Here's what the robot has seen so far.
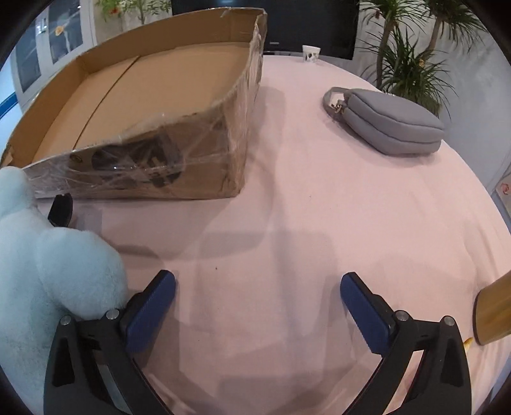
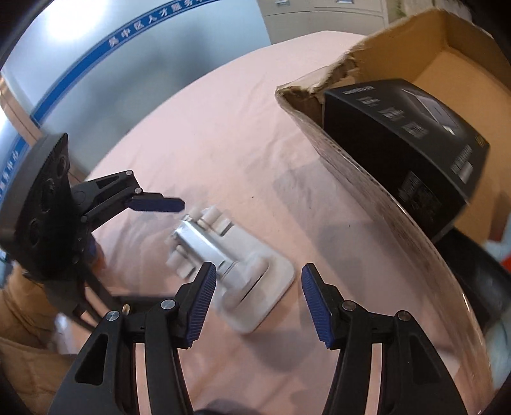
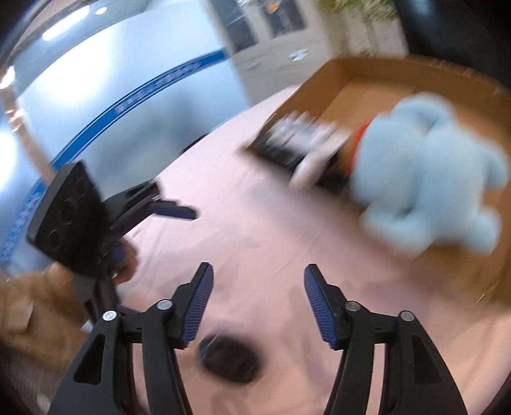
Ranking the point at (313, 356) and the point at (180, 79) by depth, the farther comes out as the point at (180, 79).
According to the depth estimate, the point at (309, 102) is 0.302 m from the camera.
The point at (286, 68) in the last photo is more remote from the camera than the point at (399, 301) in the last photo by 0.798 m.
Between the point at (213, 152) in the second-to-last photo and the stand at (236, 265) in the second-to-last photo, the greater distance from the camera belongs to the point at (213, 152) in the second-to-last photo.
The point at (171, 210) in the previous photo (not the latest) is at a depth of 0.166 m.
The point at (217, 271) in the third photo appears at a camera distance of 0.281 m.
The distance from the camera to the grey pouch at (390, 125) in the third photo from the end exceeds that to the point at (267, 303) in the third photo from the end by 0.056 m.
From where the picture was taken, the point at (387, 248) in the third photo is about 0.201 m away.
